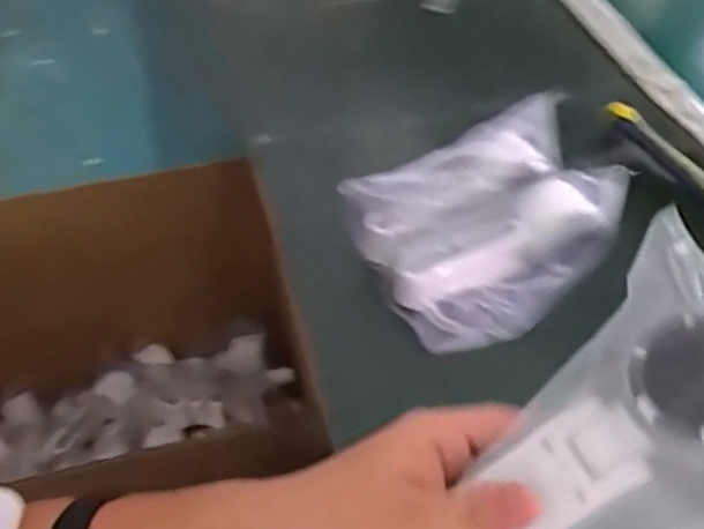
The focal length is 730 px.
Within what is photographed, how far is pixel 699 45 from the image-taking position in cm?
216.4

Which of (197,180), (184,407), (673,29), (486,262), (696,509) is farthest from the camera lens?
(673,29)

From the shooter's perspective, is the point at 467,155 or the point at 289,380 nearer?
the point at 467,155

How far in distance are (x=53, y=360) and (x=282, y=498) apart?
0.763 meters

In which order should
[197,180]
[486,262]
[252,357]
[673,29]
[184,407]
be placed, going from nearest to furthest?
1. [486,262]
2. [197,180]
3. [184,407]
4. [252,357]
5. [673,29]

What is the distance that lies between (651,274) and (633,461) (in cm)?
7.6

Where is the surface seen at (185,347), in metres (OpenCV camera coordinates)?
(-0.254, 0.126, 1.116)

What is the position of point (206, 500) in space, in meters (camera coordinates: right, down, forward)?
(-0.073, 0.118, 0.367)

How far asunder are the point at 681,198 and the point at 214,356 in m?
0.762

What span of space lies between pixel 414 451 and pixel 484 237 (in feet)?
0.833

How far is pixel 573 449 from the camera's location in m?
0.305

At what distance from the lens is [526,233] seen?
0.561 metres

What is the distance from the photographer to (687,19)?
83.65 inches

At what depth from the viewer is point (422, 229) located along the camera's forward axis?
1.831 feet

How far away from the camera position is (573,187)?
1.856 feet

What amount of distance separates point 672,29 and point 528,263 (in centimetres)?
192.7

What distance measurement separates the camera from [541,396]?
0.320 m

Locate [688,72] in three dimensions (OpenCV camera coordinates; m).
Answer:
(1.015, -0.580, 2.207)

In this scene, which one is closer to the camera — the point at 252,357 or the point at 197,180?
the point at 197,180

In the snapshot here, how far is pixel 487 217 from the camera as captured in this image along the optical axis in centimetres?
56.8

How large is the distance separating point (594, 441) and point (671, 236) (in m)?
0.090

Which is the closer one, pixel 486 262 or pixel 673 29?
pixel 486 262

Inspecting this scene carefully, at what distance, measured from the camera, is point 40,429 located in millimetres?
1061
